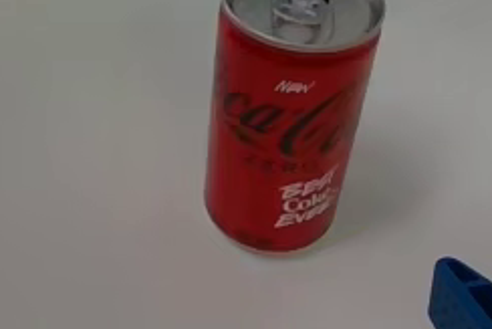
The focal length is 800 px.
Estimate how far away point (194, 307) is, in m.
0.28
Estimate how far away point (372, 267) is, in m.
0.30
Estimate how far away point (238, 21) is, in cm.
24.8
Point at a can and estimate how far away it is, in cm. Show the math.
Pixel: (293, 67)
Endpoints: (214, 86), (358, 120)
Size in the image = √((358 − 214)² + (120 − 86)²) = 148 px
Actual size ≈ 4.9 cm
Depth = focal length × actual size / size in the image = 800 × 4.9 / 148 = 26.5 cm
